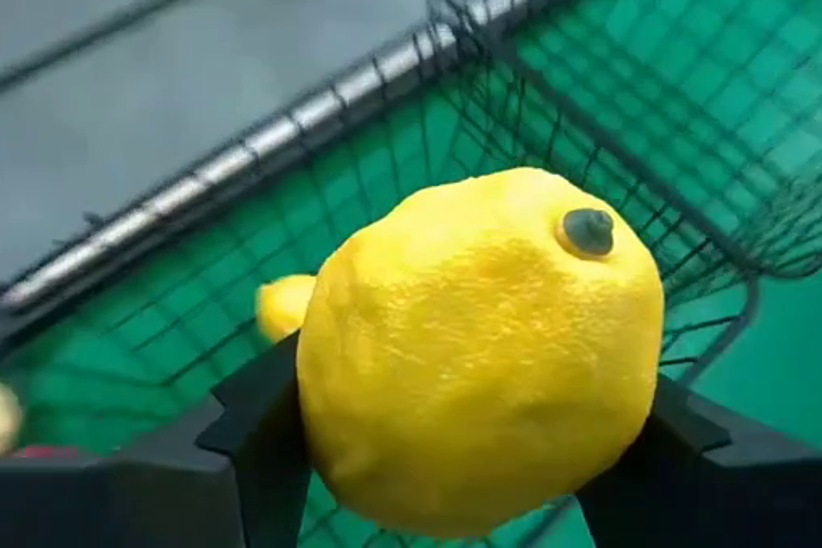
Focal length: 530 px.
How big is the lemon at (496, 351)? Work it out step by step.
Physical size ~ 5.3 cm
Edges: (301, 396), (661, 314)
Size in the image = sqrt((661 - 301)**2 + (396 - 314)**2) = 369 px
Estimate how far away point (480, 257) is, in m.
0.068
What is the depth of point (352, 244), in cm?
7.8
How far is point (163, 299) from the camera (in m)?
0.352
